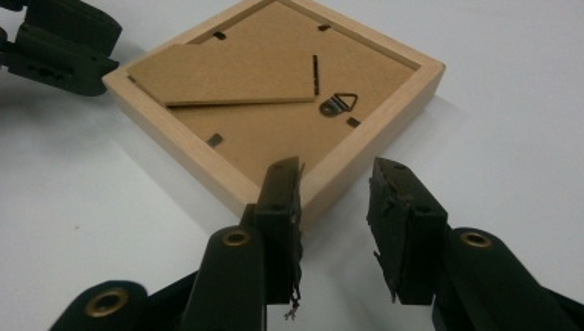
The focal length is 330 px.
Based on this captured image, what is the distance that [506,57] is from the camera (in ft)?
0.691

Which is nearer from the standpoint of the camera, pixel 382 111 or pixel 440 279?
pixel 440 279

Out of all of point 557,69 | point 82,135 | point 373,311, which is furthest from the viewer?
point 557,69

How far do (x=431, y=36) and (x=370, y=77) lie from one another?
0.316ft

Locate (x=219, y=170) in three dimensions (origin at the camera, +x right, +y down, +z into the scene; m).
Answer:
(-0.028, 0.002, 0.130)

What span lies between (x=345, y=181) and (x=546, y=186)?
100mm

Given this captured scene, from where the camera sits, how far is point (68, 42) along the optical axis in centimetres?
15.9

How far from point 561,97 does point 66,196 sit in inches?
10.67

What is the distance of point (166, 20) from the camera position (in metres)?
0.243

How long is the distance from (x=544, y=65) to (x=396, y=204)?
0.198m

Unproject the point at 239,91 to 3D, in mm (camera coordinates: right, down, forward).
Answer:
(-24, -34, 153)

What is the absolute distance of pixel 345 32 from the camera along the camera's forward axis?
18.2 cm

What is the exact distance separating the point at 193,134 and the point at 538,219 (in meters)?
0.157

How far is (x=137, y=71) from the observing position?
0.161 metres

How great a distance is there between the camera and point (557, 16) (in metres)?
0.236

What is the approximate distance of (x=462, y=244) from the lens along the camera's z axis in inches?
2.62

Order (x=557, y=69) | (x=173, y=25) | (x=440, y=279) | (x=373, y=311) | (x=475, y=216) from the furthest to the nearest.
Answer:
1. (x=173, y=25)
2. (x=557, y=69)
3. (x=475, y=216)
4. (x=373, y=311)
5. (x=440, y=279)

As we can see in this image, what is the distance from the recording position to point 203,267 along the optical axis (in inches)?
2.44

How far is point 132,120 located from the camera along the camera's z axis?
171 millimetres

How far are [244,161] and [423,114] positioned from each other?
10.8cm

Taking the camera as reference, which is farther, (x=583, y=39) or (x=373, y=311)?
(x=583, y=39)

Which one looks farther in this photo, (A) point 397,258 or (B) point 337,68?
(B) point 337,68

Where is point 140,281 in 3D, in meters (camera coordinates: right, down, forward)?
(-0.061, 0.047, 0.136)
